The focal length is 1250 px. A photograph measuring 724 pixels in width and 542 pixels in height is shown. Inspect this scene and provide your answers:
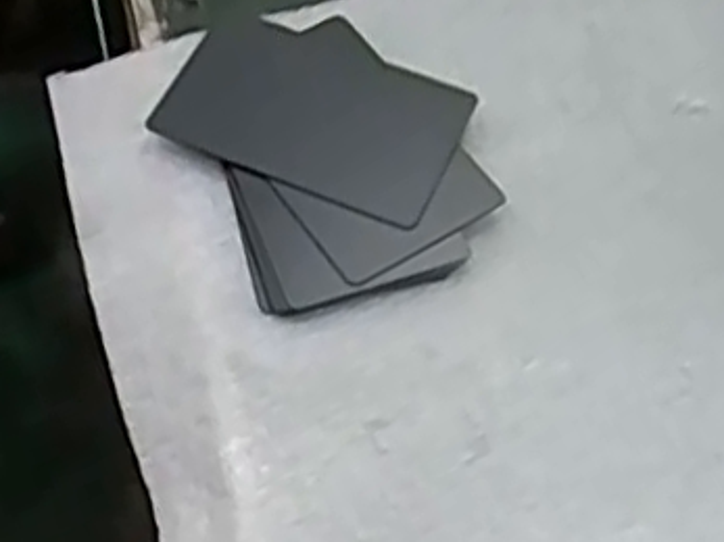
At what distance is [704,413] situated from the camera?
0.32 m

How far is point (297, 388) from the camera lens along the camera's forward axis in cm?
32.3

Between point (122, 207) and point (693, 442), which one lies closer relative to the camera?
point (693, 442)

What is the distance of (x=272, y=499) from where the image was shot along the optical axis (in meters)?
0.31

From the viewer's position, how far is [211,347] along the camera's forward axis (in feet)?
1.09

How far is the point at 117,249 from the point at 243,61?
7.3 cm

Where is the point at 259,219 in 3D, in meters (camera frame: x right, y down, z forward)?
(-0.029, -0.014, 0.348)

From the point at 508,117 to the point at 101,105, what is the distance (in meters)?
0.12

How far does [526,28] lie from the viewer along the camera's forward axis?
389 millimetres

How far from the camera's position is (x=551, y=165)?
36.4 centimetres

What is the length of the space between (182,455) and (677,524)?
125mm

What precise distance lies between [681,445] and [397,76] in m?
0.14

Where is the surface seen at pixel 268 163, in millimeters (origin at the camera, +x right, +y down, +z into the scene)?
(-27, -31, 356)

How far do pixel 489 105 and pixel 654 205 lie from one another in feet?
0.18

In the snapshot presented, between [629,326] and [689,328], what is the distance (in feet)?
0.05

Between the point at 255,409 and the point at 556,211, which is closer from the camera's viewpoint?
the point at 255,409

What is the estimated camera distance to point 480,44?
15.07 inches

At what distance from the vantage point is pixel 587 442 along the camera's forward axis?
0.32 meters

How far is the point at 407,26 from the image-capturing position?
386 millimetres

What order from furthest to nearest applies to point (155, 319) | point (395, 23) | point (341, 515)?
point (395, 23) > point (155, 319) > point (341, 515)

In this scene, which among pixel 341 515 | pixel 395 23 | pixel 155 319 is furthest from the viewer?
pixel 395 23

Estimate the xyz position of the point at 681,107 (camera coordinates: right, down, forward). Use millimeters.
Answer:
(96, -50, 380)

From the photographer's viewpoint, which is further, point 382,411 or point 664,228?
point 664,228
